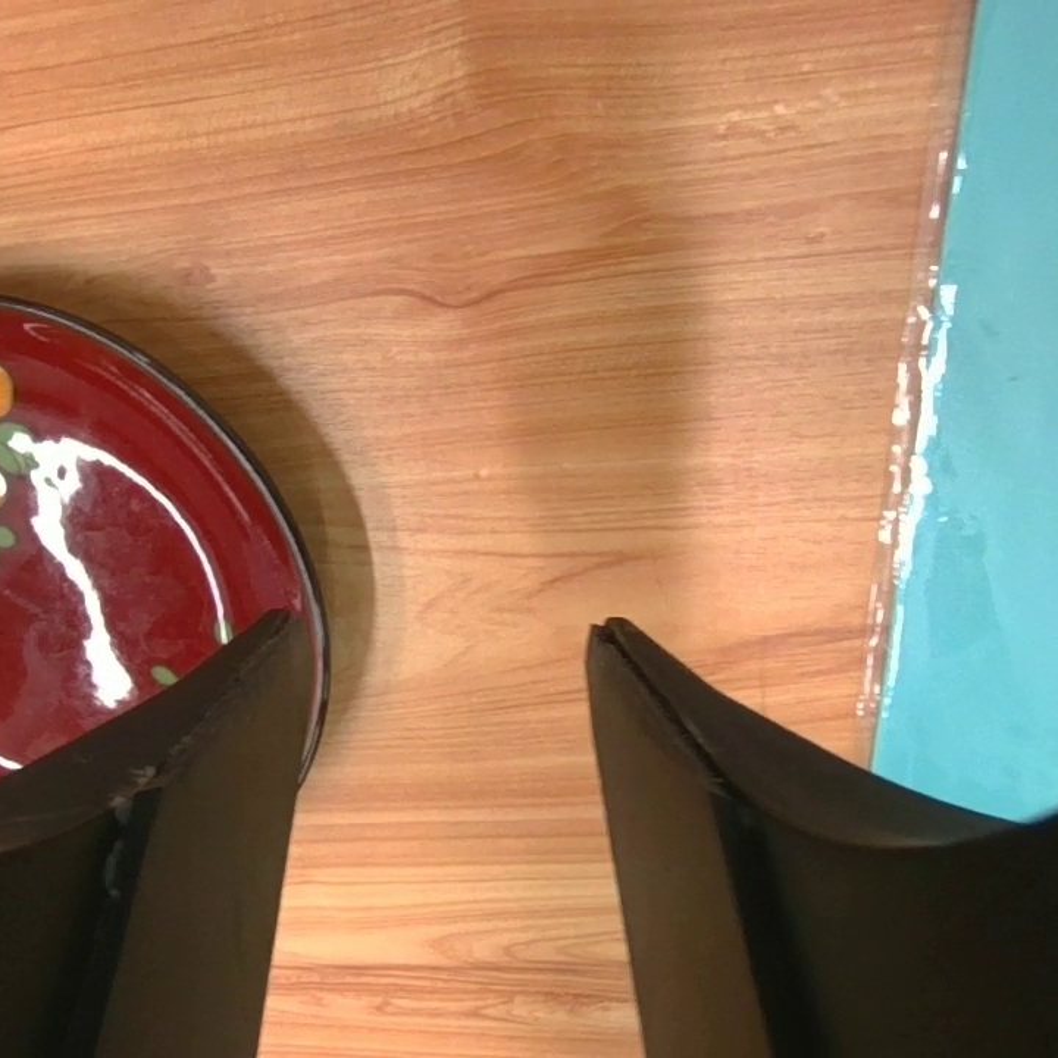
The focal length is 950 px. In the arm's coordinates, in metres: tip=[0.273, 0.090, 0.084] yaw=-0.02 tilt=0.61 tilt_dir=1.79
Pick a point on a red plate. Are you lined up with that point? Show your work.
Red plate: pixel (11, 531)
Spot straight below the gripper: (499, 510)
Gap right in the image ≈ -0.119 m
Gap up in the image ≈ -0.007 m
Image right, in the arm's axes = (cos(yaw), sin(yaw)) = (cos(-0.02), sin(-0.02)) = (1.000, -0.020)
Image up, in the arm's axes = (-sin(yaw), cos(yaw)) = (0.020, 1.000)
Move = gap right · image right + gap up · image up = -0.119 · (1.000, -0.020) + (-0.007) · (0.020, 1.000) = (-0.119, -0.005) m
Goal = tip + move = (0.273, 0.090) + (-0.119, -0.005) = (0.154, 0.085) m
Length of the move = √((-0.119)² + (-0.005)²) = 0.119 m
Lined up (within 0.02 m)? 0.119 ≥ 0.02, so no
